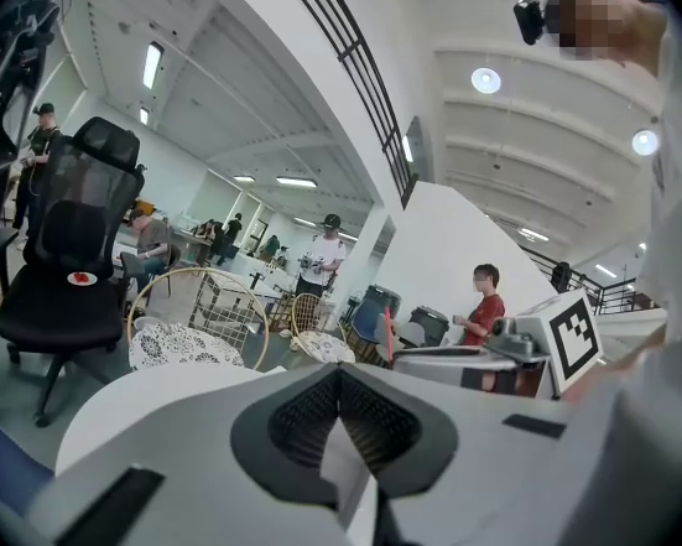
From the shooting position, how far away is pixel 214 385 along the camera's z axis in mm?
291

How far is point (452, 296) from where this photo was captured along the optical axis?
3.207 m

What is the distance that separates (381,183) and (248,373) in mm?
2949

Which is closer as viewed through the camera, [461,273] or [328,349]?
[328,349]

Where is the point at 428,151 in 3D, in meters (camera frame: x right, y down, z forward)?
(2.379, -3.279, 4.273)

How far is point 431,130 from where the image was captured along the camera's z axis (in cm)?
364.3

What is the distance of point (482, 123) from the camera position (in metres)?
3.503

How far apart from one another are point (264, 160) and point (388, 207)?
9.618 ft

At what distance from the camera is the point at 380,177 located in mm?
2584

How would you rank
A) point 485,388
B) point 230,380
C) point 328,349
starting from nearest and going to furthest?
point 485,388, point 230,380, point 328,349

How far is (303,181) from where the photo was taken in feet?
10.703

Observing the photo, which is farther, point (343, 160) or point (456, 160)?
point (456, 160)

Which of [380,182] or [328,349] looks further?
[380,182]

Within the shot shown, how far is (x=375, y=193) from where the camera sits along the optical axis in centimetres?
278.3

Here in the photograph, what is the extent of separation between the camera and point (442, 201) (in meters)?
3.579

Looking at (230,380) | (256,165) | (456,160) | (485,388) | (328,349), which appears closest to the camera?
(485,388)

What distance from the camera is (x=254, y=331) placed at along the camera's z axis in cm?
193.2

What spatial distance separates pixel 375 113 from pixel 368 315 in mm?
2837

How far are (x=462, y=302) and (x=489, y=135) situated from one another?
190.26 inches

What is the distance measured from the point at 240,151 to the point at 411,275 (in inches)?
175.20

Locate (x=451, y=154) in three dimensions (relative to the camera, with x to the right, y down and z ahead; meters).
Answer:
(3.655, -3.937, 5.072)

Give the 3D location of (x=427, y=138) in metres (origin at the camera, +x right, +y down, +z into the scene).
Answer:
(2.178, -3.384, 3.852)

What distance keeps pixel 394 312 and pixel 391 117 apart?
3.245m
